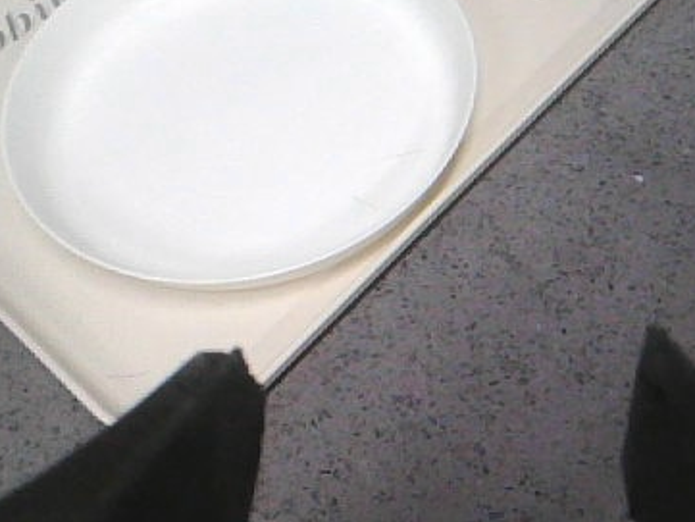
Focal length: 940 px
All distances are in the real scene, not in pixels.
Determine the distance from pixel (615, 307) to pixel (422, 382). Straight-line distance, pixel (615, 307) to pixel (422, 382): 7 cm.
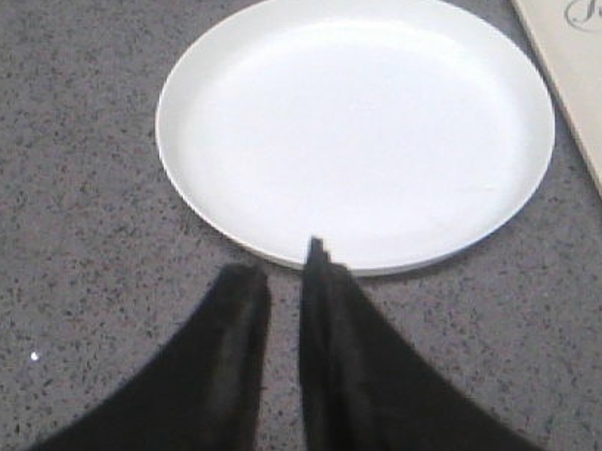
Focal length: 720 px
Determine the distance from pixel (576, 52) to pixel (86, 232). Straight-line distance, pixel (576, 52) to pixel (86, 232): 27 cm.
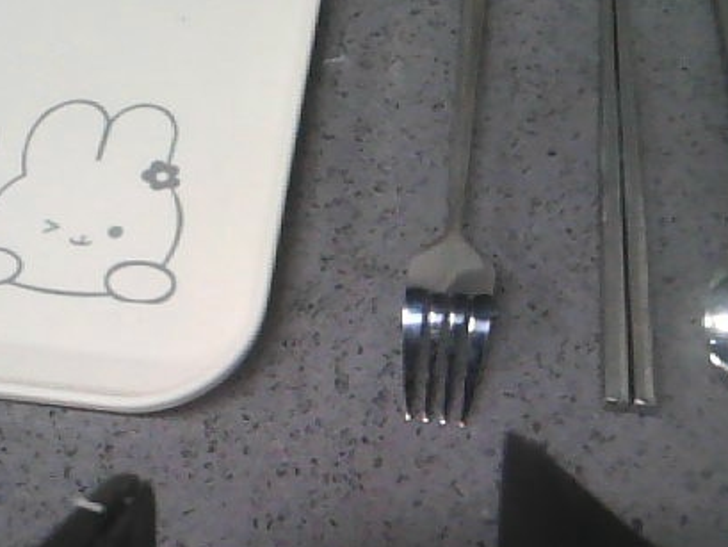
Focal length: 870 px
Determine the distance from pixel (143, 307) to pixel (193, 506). Straight-line distance, pixel (143, 307) to pixel (193, 506): 6 cm.
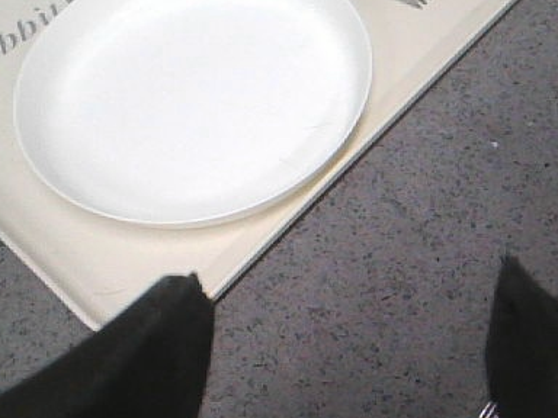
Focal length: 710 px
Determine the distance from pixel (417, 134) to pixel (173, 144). Straight-line distance, pixel (417, 134) to pixel (173, 144): 13 cm.
